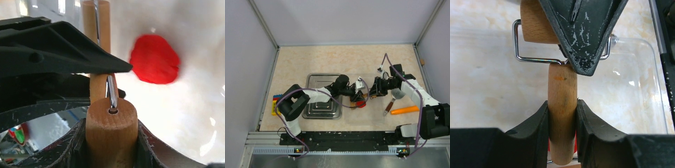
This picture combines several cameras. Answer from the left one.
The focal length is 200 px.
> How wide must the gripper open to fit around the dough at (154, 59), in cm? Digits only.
6.1
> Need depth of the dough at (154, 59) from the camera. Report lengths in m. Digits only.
0.222
